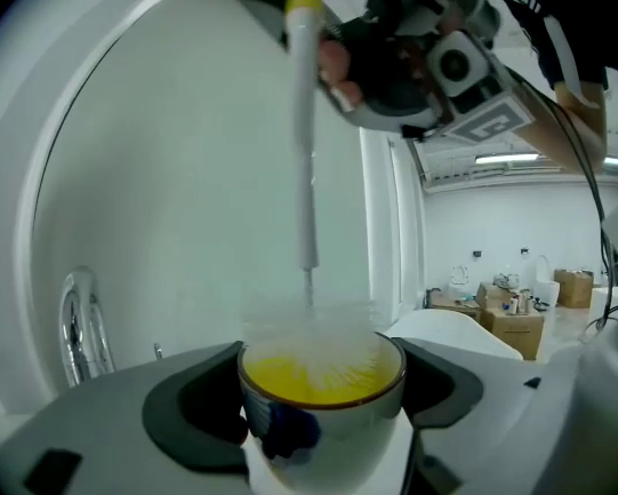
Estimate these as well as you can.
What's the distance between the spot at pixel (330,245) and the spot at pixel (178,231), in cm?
63.6 cm
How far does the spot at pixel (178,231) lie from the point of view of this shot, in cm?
36.4 cm
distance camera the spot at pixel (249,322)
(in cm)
48.0 cm
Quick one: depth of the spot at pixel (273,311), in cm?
55.0 cm
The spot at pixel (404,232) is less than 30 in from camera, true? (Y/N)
N
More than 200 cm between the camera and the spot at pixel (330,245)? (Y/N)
N
